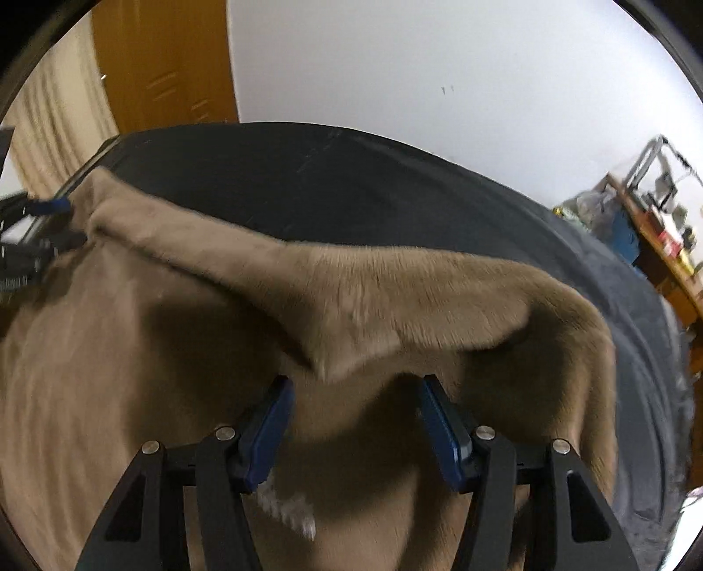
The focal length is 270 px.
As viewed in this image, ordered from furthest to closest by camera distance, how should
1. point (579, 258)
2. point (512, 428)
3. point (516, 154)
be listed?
point (516, 154), point (579, 258), point (512, 428)

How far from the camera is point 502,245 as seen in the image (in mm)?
219

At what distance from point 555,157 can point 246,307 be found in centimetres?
152.5

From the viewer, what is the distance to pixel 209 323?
0.13m

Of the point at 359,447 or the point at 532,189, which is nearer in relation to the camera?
the point at 359,447

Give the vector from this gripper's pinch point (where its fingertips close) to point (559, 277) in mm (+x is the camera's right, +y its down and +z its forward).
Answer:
(194, -63, 79)

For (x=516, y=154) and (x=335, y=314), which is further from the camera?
(x=516, y=154)

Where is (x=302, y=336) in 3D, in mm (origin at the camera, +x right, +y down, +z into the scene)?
(-24, 14, 122)

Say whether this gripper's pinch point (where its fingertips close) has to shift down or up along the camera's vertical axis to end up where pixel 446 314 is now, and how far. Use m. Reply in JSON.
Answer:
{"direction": "up", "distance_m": 0.032}

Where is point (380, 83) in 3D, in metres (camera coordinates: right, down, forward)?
(0.110, -1.016, 0.939)

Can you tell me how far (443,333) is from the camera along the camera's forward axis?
121mm

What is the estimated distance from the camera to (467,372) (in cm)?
12.9

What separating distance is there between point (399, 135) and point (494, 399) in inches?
54.42

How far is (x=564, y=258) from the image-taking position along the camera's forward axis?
21.6 cm

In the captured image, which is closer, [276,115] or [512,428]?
[512,428]

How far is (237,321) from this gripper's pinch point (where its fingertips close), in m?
0.07

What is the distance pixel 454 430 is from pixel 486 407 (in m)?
0.05

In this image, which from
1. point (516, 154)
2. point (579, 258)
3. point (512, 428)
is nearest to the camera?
point (512, 428)

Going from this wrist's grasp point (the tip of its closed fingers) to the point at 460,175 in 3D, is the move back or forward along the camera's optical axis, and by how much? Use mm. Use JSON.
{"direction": "forward", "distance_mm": 120}

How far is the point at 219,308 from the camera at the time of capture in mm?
133

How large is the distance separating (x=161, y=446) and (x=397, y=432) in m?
0.10

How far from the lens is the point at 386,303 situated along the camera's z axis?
0.12 meters

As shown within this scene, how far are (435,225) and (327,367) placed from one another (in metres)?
0.16

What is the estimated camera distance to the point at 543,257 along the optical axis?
8.54 inches

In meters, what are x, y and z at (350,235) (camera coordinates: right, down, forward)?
(-0.005, -0.055, 0.211)

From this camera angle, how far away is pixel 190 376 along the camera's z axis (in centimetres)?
11.4

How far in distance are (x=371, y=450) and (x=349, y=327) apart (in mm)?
57
